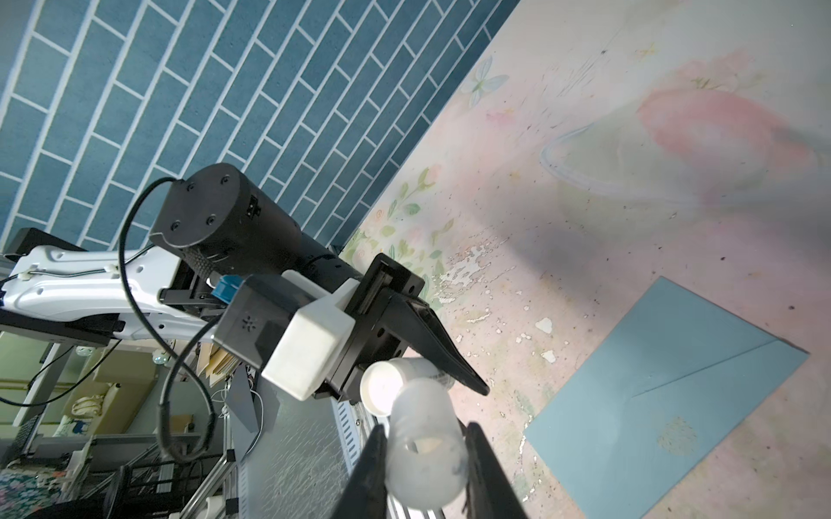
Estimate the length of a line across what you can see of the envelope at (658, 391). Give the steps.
Real size ≈ 22.4 cm
Opposite edges: (563, 487), (735, 315)
Size in the image = √((735 − 563)² + (487 − 315)²) = 243 px
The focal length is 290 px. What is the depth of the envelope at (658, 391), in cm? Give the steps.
Depth = focal length × real size ÷ size in the image = 290 × 22.4 ÷ 243 = 26.7 cm
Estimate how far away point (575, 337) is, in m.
0.341
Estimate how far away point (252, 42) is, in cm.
50.6
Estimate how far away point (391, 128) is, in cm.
69.7
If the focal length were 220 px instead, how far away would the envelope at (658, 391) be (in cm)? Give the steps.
Depth = focal length × real size ÷ size in the image = 220 × 22.4 ÷ 243 = 20.3 cm
